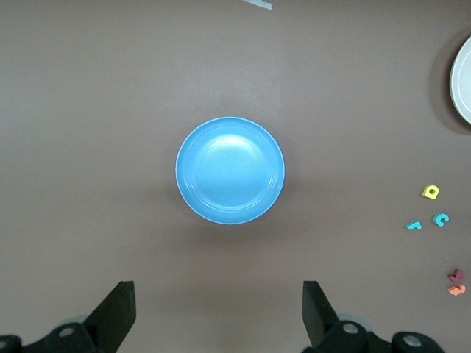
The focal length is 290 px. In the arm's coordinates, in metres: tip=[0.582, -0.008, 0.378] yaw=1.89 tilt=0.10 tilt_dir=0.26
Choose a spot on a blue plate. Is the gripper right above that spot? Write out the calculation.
Blue plate: at (229, 169)
Going straight down, the gripper lands at: (233, 174)
Gap right in the image ≈ -0.006 m
Gap up in the image ≈ 0.009 m
Image right, in the arm's axes = (cos(yaw), sin(yaw)) = (cos(1.89), sin(1.89)) = (-0.314, 0.949)
Image up, in the arm's axes = (-sin(yaw), cos(yaw)) = (-0.949, -0.314)
Move = gap right × image right + gap up × image up = -0.006 × (-0.314, 0.949) + 0.009 × (-0.949, -0.314) = (-0.007, -0.009) m
Target = tip + move = (0.582, -0.008) + (-0.007, -0.009) = (0.575, -0.017) m
Length of the move = √((-0.007)² + (-0.009)²) = 0.011 m
Lined up (within 0.02 m)? 0.011 < 0.02, so yes
